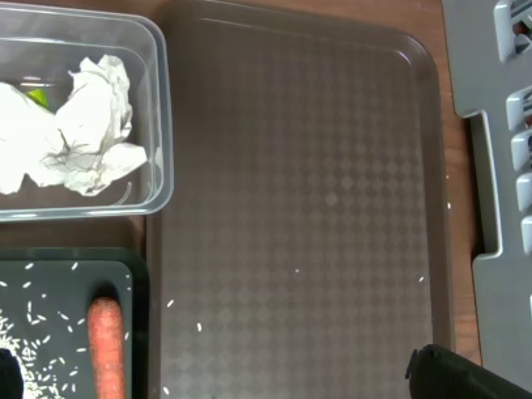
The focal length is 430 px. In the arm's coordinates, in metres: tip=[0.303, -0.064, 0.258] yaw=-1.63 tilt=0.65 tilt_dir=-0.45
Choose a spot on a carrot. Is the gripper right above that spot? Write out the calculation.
Carrot: at (106, 312)
Where the gripper would land: (119, 303)
Offset right in the image ≈ -0.012 m
Offset up in the image ≈ -0.005 m
Image right, in the arm's axes = (cos(yaw), sin(yaw)) = (cos(-1.63), sin(-1.63)) = (-0.059, -0.998)
Image up, in the arm's axes = (-sin(yaw), cos(yaw)) = (0.998, -0.059)
Move = offset right × image right + offset up × image up = -0.012 × (-0.059, -0.998) + (-0.005) × (0.998, -0.059) = (-0.004, 0.012) m
New position = tip + move = (0.303, -0.064) + (-0.004, 0.012) = (0.299, -0.052) m
Length of the move = √((-0.004)² + 0.012²) = 0.013 m
Lined up (within 0.02 m)? 0.013 < 0.02, so yes
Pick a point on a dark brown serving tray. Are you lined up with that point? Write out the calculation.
Dark brown serving tray: at (297, 233)
Where the gripper would land: (119, 303)
Offset right in the image ≈ 0.162 m
Offset up in the image ≈ 0.064 m
Image right, in the arm's axes = (cos(yaw), sin(yaw)) = (cos(-1.63), sin(-1.63)) = (-0.059, -0.998)
Image up, in the arm's axes = (-sin(yaw), cos(yaw)) = (0.998, -0.059)
Move = offset right × image right + offset up × image up = 0.162 × (-0.059, -0.998) + 0.064 × (0.998, -0.059) = (0.054, -0.165) m
New position = tip + move = (0.303, -0.064) + (0.054, -0.165) = (0.357, -0.229) m
Length of the move = √(0.054² + (-0.165)²) = 0.174 m
Lined up (within 0.02 m)? 0.174 ≥ 0.02, so no
